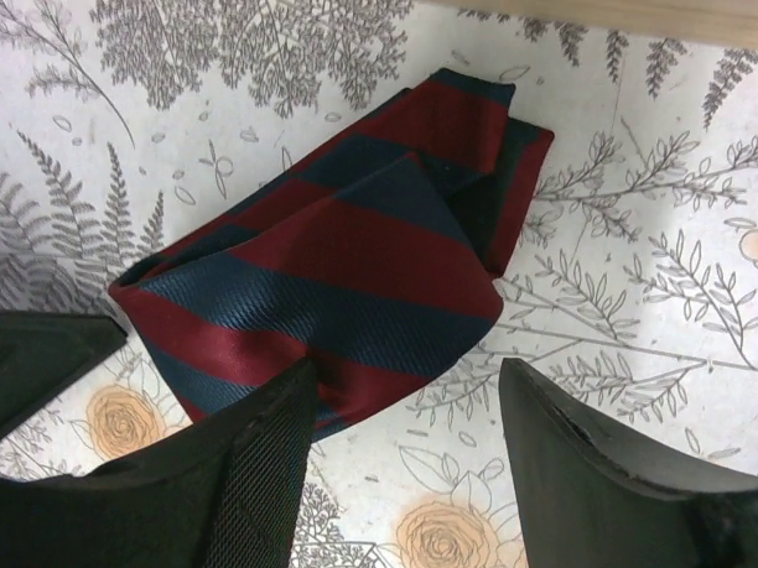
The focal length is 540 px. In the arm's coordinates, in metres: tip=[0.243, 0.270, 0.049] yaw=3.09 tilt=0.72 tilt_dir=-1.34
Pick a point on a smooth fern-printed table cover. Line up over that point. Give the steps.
Smooth fern-printed table cover: pixel (715, 287)
Spot straight below the gripper: (409, 368)
Gap right in the image ≈ 0.088 m
Gap up in the image ≈ 0.019 m
Image right, in the arm's axes = (cos(yaw), sin(yaw)) = (cos(3.09), sin(3.09)) = (-0.999, 0.052)
Image up, in the arm's axes = (-sin(yaw), cos(yaw)) = (-0.052, -0.999)
Move = gap right × image right + gap up × image up = 0.088 × (-0.999, 0.052) + 0.019 × (-0.052, -0.999) = (-0.089, -0.014) m
Goal = tip + move = (0.243, 0.270) + (-0.089, -0.014) = (0.154, 0.256) m
Length of the move = √((-0.089)² + (-0.014)²) = 0.090 m
Lined up before moving (within 0.02 m)? 0.090 ≥ 0.02, so no
